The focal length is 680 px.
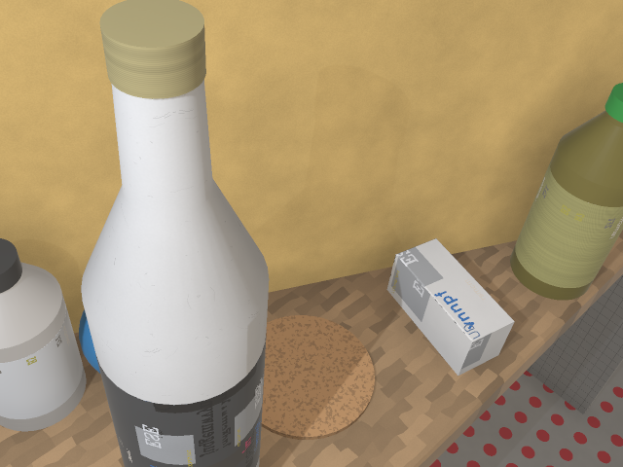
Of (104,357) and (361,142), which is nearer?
(104,357)

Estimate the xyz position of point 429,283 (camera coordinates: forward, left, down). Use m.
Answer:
(0.482, -0.084, 0.036)

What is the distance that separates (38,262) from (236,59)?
179mm

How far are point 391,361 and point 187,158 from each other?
303 mm

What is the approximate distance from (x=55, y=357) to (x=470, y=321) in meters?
0.266

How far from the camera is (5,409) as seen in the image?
1.330ft

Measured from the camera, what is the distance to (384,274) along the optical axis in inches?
21.29

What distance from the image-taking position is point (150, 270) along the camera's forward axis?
0.241m

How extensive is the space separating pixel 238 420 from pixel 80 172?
17.2cm

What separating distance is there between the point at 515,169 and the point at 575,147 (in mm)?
56

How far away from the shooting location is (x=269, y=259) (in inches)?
19.34

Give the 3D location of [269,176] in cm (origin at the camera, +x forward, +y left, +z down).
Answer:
(43.4, 2.7, -3.7)

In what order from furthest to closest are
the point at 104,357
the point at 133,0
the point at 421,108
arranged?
the point at 421,108
the point at 104,357
the point at 133,0

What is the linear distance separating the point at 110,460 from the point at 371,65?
0.287m

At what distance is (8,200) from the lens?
38.2 cm

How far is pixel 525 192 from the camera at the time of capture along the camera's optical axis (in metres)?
0.536

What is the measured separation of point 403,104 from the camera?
0.429m

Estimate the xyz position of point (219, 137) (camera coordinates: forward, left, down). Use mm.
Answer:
(399, 54, -57)

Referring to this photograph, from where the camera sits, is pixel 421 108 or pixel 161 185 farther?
pixel 421 108

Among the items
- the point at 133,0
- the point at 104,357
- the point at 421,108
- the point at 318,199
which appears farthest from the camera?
the point at 318,199

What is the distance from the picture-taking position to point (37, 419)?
0.418 metres

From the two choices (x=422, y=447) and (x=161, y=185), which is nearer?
(x=161, y=185)

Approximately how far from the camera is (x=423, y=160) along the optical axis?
471 mm
